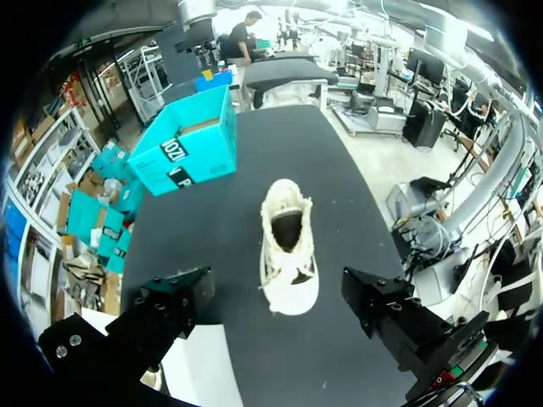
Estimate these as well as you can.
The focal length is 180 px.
Q: Could you estimate how far the surface at (406, 248) is from the camera?
A: About 0.883 m.
Q: Could you estimate how far the surface at (399, 211) is from the camera?
A: About 0.937 m.
Q: Could you estimate how far the surface at (169, 96) is from the camera?
A: About 1.165 m.
Q: Could you estimate how far the surface at (282, 94) is from the camera?
A: About 2.391 m.
